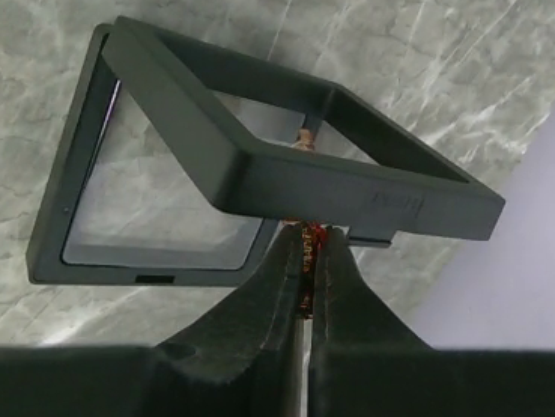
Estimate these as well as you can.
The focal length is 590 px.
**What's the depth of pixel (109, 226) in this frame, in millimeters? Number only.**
173

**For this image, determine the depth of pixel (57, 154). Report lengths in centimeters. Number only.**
15.4

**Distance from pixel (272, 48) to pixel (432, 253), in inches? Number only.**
5.2

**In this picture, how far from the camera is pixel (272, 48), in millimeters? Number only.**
168

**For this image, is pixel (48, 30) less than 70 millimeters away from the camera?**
no

